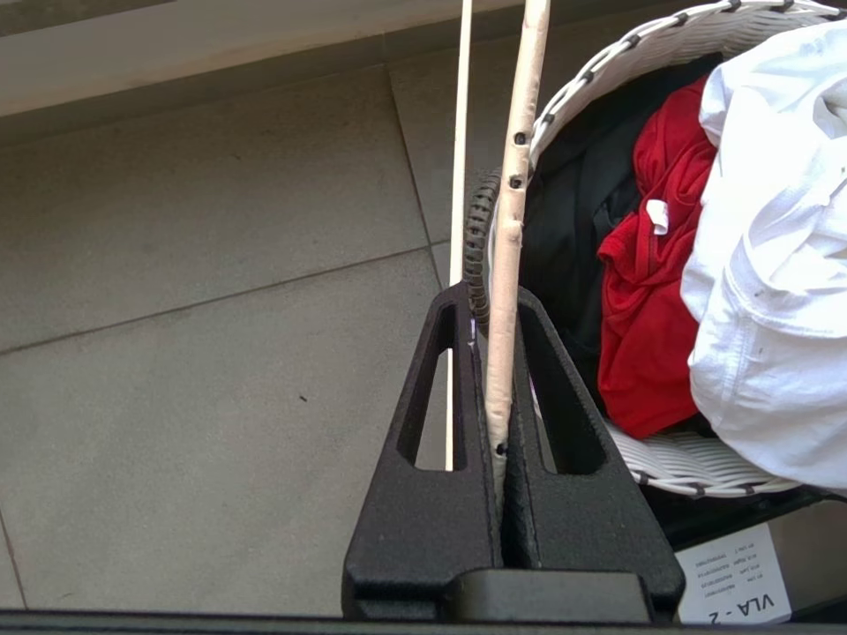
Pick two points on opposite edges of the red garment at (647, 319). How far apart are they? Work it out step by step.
Real size ~ 26.0 cm
Endpoints: (639, 438), (664, 103)
Size in pixels = sqrt((664 - 639)**2 + (438 - 103)**2) = 336 px
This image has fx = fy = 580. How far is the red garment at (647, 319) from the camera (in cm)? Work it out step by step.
Depth = focal length * real size / size in pixels = 580 * 26.0 / 336 = 44.9 cm
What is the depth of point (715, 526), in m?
0.513
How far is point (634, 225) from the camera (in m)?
0.413
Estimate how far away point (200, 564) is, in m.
0.714
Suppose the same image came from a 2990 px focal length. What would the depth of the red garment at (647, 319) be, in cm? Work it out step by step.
Depth = focal length * real size / size in pixels = 2990 * 26.0 / 336 = 231.4 cm
